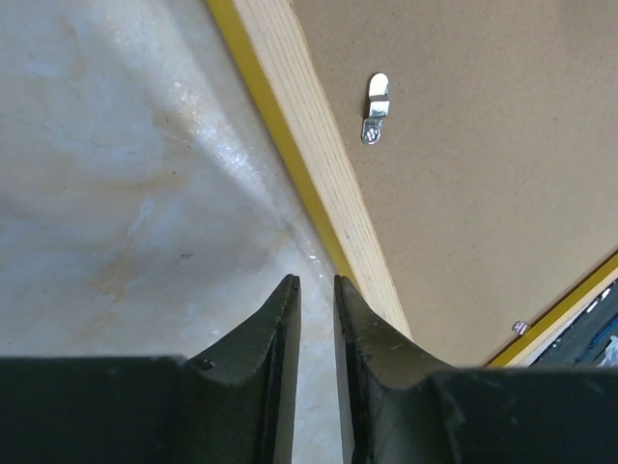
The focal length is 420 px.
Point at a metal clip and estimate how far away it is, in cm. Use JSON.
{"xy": [379, 82], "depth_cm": 13.9}
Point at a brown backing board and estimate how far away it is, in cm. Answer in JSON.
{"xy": [549, 135], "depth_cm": 20.0}
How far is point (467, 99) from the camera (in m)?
0.162
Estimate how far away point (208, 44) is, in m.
0.117
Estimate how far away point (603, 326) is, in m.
0.394
